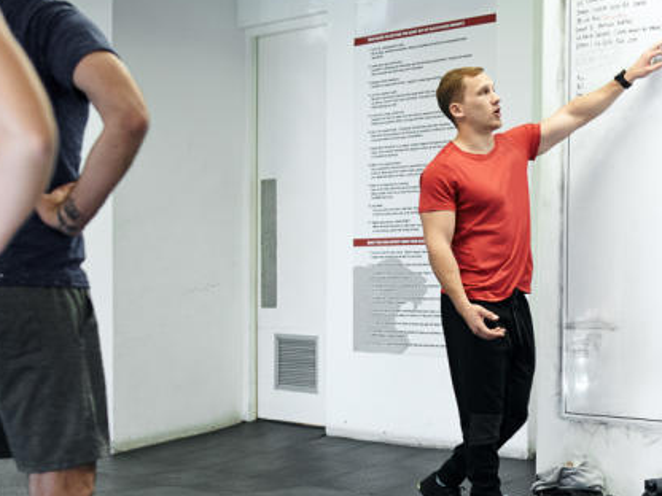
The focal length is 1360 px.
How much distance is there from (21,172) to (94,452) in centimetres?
118

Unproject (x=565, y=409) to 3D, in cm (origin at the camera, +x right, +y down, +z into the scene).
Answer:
(87, 60, 493)

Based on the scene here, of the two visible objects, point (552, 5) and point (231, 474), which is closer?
point (552, 5)

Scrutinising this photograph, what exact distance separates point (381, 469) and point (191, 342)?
1856 millimetres

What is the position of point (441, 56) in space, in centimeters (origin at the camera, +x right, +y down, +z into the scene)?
(55, -95, 675)

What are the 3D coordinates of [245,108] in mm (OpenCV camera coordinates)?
(-481, -800, 7960)

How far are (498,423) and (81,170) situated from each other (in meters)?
2.50

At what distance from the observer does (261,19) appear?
7.80 m

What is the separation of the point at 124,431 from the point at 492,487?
325cm

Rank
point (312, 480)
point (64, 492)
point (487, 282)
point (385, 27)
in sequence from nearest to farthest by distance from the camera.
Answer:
point (64, 492) < point (487, 282) < point (312, 480) < point (385, 27)

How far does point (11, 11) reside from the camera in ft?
7.90

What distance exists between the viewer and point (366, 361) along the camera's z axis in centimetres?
713

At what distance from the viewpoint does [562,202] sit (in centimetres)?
498

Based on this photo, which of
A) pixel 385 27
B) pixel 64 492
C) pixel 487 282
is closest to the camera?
pixel 64 492

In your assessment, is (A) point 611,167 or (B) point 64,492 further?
(A) point 611,167

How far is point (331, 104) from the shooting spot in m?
7.36

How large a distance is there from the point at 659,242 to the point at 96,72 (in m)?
2.76

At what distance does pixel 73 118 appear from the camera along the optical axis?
8.12 feet

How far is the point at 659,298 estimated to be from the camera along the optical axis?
462 centimetres

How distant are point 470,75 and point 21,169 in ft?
12.0

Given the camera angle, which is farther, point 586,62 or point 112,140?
point 586,62

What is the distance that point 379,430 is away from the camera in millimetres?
7079

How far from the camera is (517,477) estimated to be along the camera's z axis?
584 centimetres
